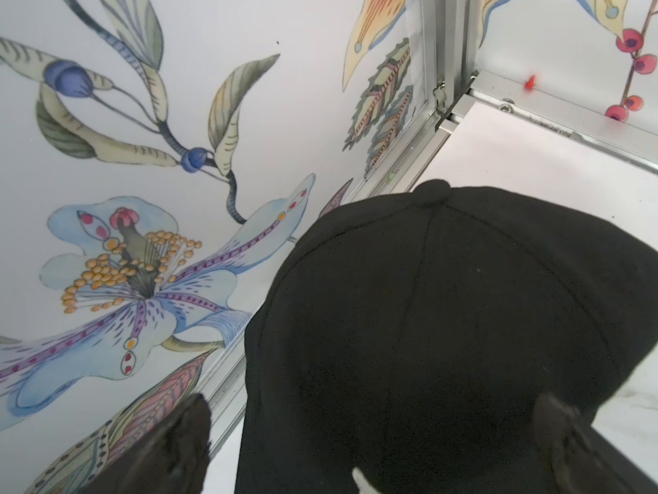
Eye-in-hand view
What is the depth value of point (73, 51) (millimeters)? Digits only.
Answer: 124
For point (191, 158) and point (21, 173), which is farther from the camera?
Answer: point (191, 158)
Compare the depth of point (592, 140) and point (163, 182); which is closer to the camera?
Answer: point (163, 182)
